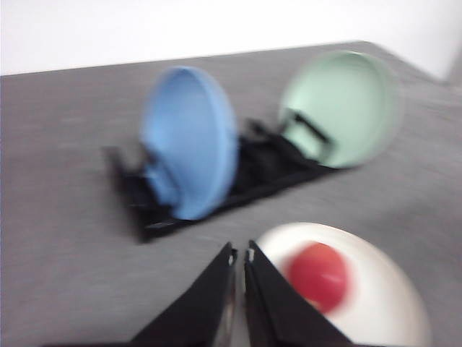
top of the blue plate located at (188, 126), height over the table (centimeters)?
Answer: 18.9 cm
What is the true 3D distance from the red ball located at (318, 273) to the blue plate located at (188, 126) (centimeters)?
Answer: 25.4 cm
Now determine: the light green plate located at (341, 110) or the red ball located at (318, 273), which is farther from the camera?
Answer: The light green plate
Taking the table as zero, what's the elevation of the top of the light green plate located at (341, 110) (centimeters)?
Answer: 16.7 cm
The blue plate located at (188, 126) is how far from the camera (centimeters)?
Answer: 45.7 cm
